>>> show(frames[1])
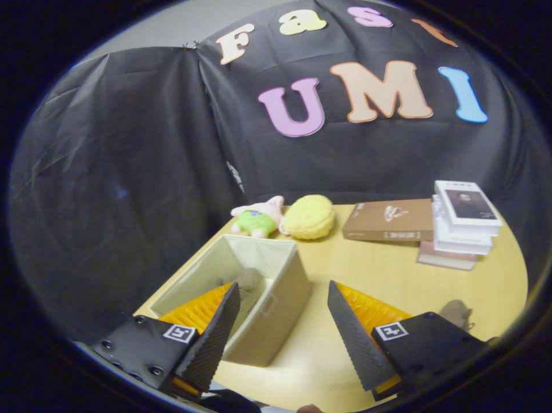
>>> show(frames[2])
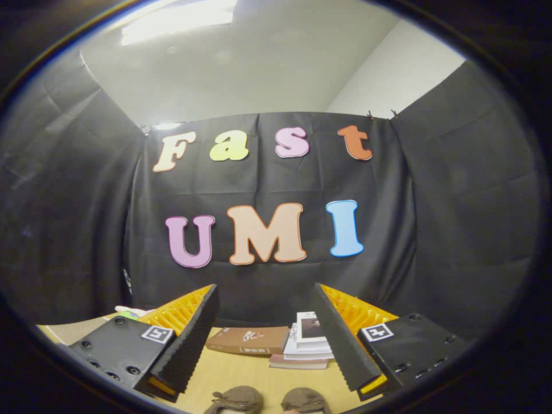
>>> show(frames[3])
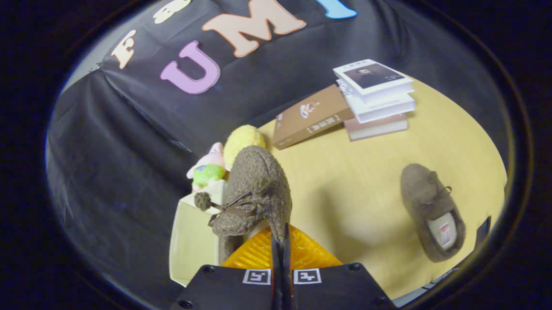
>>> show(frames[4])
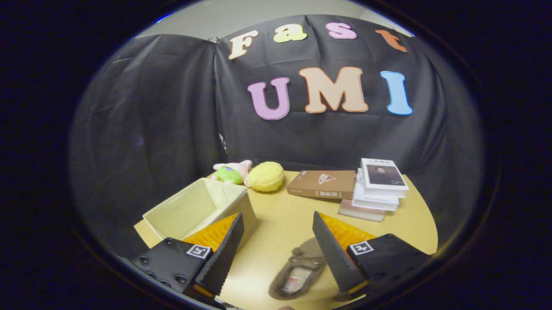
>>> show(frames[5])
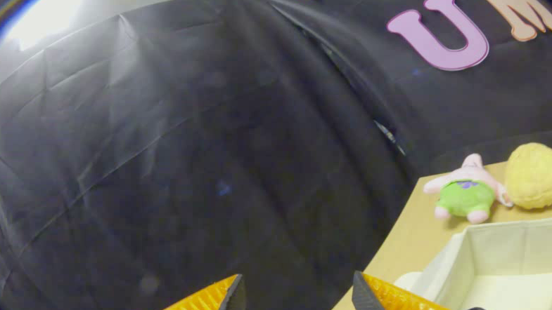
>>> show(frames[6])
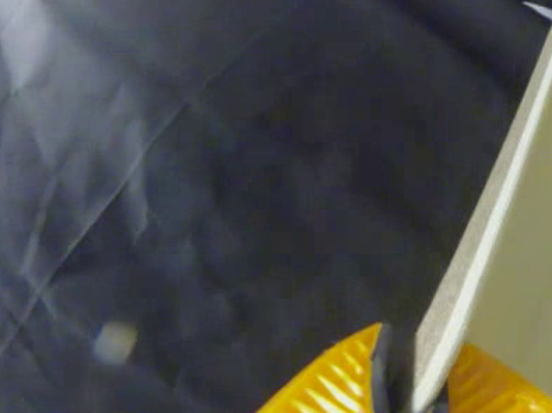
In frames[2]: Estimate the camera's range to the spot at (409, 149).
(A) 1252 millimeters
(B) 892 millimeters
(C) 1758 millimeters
B
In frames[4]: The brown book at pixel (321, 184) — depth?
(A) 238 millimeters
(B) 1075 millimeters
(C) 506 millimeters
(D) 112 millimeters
C
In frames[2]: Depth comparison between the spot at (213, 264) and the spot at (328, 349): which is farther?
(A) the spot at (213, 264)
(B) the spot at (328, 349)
A
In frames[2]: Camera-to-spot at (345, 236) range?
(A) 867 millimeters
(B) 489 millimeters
A
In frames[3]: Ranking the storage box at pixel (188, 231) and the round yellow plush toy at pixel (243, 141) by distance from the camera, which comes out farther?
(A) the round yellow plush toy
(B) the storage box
A
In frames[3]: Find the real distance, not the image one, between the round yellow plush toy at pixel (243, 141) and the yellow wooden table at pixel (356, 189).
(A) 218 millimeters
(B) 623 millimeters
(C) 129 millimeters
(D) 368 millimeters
D
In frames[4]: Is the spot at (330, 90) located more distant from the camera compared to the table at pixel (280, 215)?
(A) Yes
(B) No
A
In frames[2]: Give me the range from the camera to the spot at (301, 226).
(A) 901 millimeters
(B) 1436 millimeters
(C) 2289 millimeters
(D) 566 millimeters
A
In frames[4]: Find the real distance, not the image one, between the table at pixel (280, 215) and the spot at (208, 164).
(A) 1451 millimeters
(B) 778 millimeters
B
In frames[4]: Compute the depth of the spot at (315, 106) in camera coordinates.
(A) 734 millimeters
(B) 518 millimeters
A
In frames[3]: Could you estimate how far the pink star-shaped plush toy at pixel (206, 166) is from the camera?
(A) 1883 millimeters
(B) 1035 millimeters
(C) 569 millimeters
C
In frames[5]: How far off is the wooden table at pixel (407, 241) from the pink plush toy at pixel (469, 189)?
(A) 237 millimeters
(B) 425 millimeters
A
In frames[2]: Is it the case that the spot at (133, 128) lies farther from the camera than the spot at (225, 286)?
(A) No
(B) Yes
B
